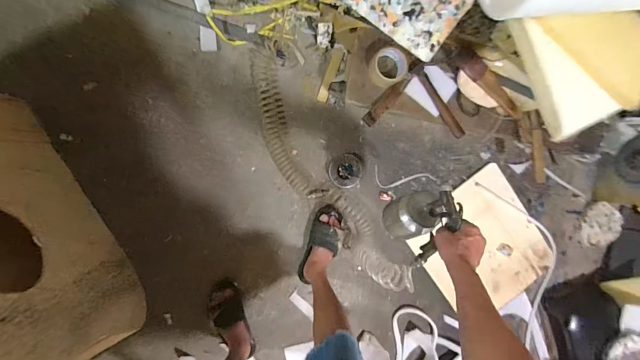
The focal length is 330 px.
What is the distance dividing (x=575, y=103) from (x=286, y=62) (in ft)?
2.57

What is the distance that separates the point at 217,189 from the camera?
3.635ft

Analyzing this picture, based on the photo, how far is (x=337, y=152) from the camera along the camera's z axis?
1.11 m

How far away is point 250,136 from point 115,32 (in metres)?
0.56

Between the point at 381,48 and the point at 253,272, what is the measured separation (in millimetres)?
806

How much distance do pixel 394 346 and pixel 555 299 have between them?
2.034ft

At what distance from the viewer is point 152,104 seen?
1.05 metres

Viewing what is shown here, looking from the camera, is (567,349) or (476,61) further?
(567,349)

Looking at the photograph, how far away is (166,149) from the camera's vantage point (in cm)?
109.2

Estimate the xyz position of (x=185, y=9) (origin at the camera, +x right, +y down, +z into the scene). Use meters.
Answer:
(-0.429, -0.543, 1.059)

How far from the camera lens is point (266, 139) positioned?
3.541 ft

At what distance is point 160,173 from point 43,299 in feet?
1.61

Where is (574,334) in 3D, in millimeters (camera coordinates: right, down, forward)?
(882, 534, 1151)

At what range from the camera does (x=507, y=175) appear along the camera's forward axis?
118.9 cm

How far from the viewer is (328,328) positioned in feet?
2.68

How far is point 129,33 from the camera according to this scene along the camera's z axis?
109.2cm

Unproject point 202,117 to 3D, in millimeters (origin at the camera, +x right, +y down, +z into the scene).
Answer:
(-380, -203, 1075)

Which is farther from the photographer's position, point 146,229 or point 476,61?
point 146,229

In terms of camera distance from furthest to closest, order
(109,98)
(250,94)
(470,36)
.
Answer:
(109,98) → (250,94) → (470,36)

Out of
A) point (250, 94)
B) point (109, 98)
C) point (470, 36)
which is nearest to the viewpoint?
point (470, 36)

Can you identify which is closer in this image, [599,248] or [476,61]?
[476,61]

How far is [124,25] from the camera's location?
42.76 inches

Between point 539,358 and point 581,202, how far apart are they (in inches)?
24.29
